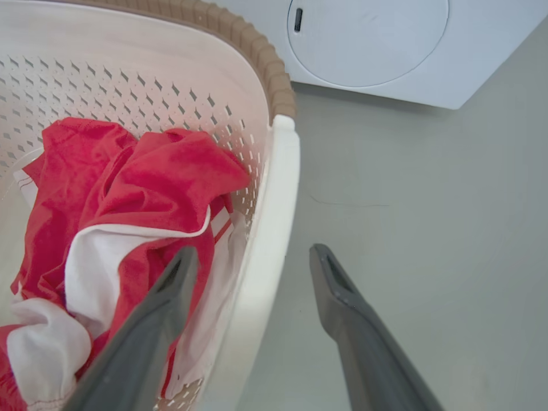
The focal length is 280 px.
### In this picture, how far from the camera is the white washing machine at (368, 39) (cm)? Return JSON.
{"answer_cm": 24.9}

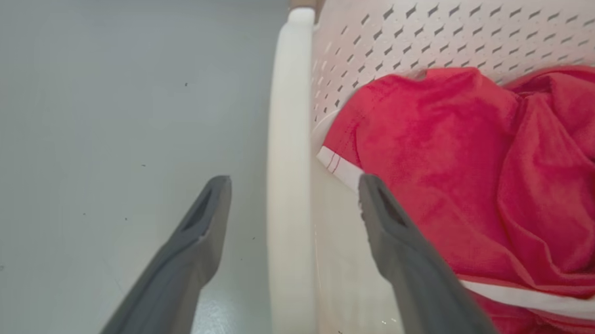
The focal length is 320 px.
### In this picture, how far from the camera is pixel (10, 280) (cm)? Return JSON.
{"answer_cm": 22.0}

